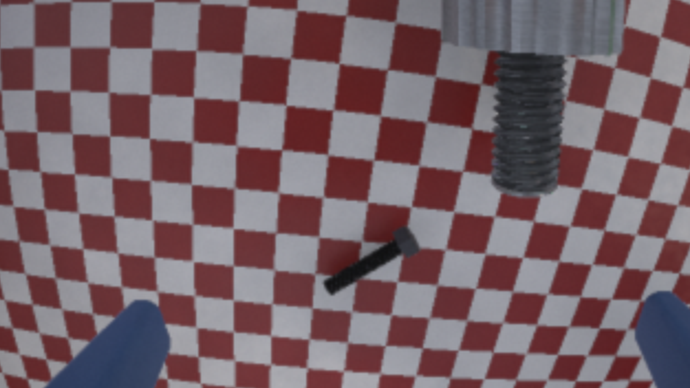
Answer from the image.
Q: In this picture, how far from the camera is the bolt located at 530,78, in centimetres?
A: About 10.0 cm from the camera.
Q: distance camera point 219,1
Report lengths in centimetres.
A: 11.9 cm, roughly.
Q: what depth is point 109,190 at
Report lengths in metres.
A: About 0.137 m.
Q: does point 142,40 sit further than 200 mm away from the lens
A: no
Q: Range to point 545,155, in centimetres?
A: Maybe 10.7 cm.
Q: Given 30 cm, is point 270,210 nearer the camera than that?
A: yes
